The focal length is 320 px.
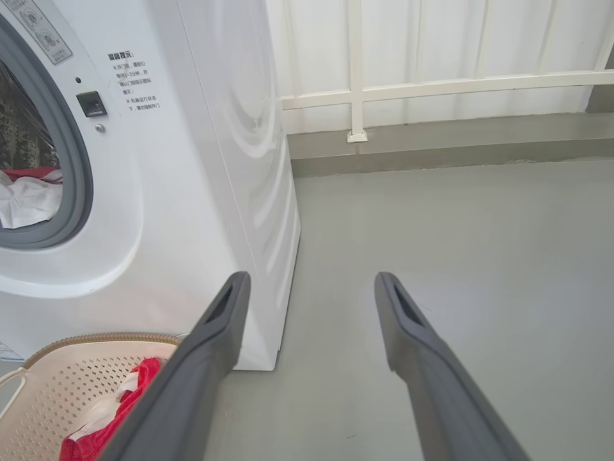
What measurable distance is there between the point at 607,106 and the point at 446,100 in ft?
1.76

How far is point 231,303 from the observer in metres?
0.08

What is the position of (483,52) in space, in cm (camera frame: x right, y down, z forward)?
(57.7, -58.3, 107.1)

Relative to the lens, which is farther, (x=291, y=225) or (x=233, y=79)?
(x=291, y=225)

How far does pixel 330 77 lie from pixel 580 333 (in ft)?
3.43

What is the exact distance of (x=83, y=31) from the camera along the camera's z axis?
0.24 meters

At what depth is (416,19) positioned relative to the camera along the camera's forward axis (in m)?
1.06

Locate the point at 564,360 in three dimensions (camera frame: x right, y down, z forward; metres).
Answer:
(0.421, 0.211, 0.493)

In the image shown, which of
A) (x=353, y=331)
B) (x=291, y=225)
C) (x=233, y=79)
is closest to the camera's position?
(x=233, y=79)

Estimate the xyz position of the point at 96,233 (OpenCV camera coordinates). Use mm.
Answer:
(-265, 4, 389)

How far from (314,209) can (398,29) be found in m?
0.66

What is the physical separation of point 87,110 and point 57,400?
0.48 m

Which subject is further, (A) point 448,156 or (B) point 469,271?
(A) point 448,156

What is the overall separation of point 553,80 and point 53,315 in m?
1.49

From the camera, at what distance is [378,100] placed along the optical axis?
1158 mm

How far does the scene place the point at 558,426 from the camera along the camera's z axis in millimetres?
413

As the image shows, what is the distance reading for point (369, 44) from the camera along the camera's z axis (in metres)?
1.11

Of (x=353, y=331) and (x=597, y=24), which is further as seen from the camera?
(x=597, y=24)

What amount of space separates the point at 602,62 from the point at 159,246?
141.7 centimetres

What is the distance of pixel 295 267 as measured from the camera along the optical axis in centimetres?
77.2

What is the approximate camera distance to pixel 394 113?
1265mm

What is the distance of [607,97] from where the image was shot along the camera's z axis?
1.08 metres

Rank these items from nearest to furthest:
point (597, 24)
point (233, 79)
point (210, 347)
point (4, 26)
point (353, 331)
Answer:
point (210, 347), point (4, 26), point (233, 79), point (353, 331), point (597, 24)
